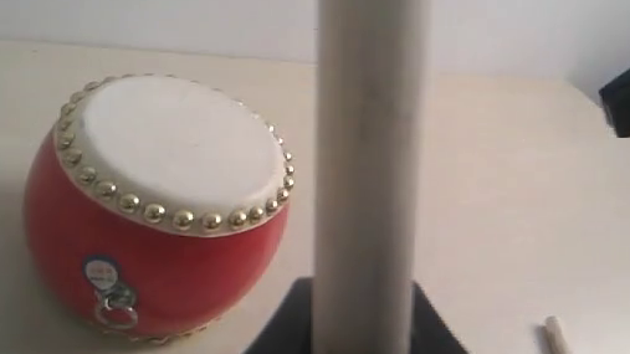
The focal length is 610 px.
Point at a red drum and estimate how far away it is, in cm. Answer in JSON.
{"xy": [160, 181], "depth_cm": 31.3}
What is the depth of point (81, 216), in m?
0.306
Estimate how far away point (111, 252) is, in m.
0.308
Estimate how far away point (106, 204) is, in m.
0.302
